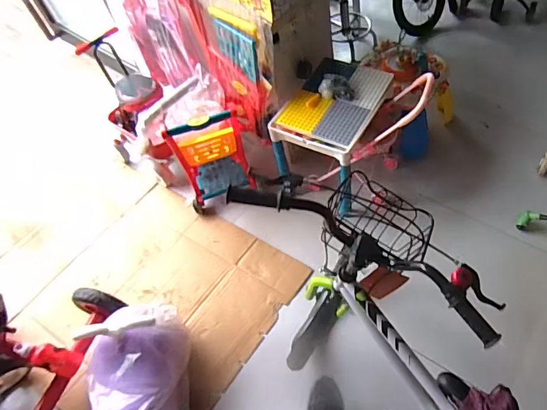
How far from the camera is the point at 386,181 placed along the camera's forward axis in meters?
1.807

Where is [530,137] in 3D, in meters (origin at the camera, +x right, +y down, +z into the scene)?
(1.119, -0.294, 1.744)

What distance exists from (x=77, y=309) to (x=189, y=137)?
0.719 m

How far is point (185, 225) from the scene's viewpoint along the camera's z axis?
1.888m

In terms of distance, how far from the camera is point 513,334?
4.242ft

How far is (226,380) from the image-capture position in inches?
57.97

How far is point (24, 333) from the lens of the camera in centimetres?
165.0

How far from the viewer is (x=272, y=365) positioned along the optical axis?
4.844 ft

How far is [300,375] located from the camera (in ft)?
4.755

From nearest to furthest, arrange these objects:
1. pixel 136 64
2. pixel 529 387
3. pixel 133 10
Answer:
pixel 529 387 → pixel 133 10 → pixel 136 64

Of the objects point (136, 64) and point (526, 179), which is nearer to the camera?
point (526, 179)

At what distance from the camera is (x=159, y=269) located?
5.899 feet

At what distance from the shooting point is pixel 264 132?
172.4 centimetres

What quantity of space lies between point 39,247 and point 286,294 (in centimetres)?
113.6

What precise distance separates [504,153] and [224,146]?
1177 mm

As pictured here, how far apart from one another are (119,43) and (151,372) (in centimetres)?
124.6

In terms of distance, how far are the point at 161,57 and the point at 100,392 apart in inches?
49.30

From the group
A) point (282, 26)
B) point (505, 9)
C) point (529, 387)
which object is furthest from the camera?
point (505, 9)

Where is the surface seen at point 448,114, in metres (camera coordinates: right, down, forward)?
(0.800, -0.415, 1.886)

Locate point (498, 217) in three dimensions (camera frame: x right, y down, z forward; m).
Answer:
(0.891, 0.049, 1.604)

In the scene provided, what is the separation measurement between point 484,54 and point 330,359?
191.8 cm

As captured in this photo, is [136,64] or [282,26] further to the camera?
[136,64]

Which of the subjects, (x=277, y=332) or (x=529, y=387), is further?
(x=277, y=332)
